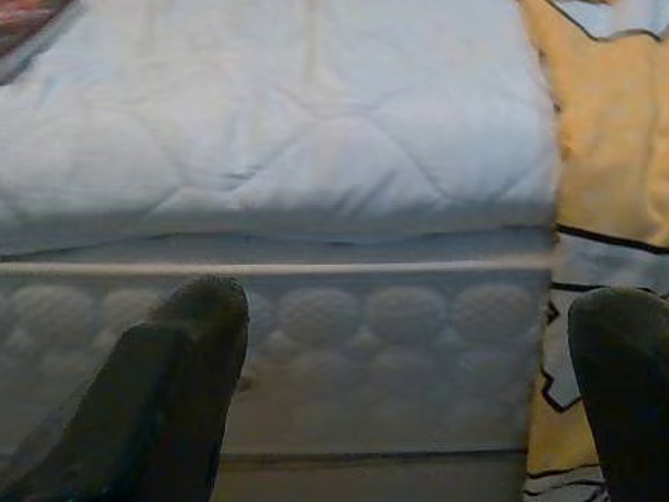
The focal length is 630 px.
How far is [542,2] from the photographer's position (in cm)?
57.7

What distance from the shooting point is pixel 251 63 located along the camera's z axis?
0.519 metres

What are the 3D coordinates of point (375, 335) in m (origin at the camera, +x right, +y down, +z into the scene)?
(0.033, 0.067, 0.490)

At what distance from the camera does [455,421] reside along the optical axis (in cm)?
53.1

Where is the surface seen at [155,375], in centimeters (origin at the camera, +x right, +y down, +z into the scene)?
(-1.9, 1.3, 6.7)

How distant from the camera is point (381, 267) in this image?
0.469 meters

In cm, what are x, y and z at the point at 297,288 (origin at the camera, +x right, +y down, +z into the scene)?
(-2.8, 2.9, 48.3)

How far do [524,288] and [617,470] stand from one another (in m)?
0.396

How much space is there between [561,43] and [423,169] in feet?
0.587

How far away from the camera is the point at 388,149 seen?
45.6 centimetres

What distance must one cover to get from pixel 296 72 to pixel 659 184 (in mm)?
287

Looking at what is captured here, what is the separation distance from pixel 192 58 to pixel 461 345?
32.3 centimetres

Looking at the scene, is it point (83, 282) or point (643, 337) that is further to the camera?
point (83, 282)

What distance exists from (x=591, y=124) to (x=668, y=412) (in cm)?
42.3

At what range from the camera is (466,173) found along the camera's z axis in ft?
1.484

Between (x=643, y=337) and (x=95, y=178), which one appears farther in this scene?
(x=95, y=178)

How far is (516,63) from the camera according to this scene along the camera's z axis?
502 mm

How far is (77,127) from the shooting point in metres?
0.477

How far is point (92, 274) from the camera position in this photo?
498 mm

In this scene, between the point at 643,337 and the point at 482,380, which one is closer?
the point at 643,337

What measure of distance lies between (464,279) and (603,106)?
164 mm
